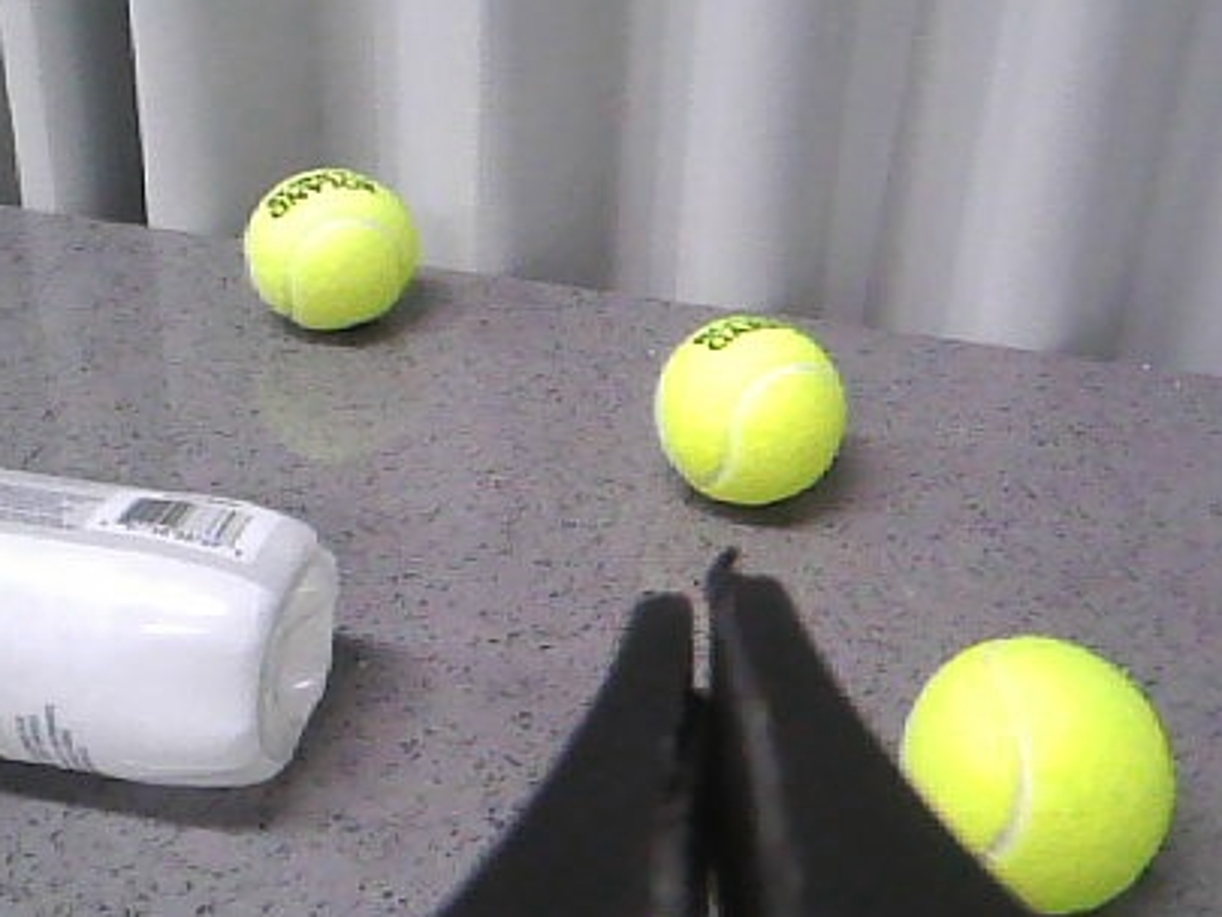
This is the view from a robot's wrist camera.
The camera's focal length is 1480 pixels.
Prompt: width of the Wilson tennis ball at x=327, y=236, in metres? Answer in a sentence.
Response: That'd be about 0.067 m.

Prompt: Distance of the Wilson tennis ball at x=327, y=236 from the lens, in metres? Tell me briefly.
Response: 0.589 m, roughly.

